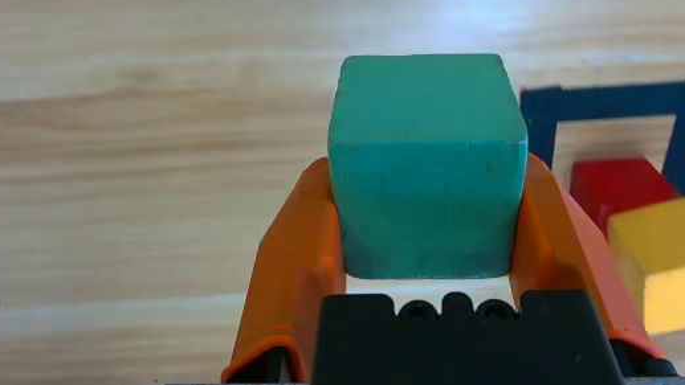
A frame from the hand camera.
Input: With the camera turned upside down around its lens axis, which side of the green cube at (427, 130) would the yellow cube at (677, 265) be on, right or left?
Output: Left
Input: After exchanging the positions of the yellow cube at (677, 265) and the green cube at (427, 130), would the camera see the green cube at (427, 130) as the more distant of the two?
Output: Yes
Input: Going sideways from the right border of the picture to the green cube at (427, 130), would the path cross the yellow cube at (677, 265)'s horizontal position?
Output: Yes
Input: If the photo is trimmed a little at a time from the bottom, which of the green cube at (427, 130) or the yellow cube at (677, 265) gets cut off first?
Output: The yellow cube
Input: If a point cloud filter discards everything beyond a cutoff distance, which of the green cube at (427, 130) or the yellow cube at (677, 265) could survive while the other is cut?
Output: The green cube
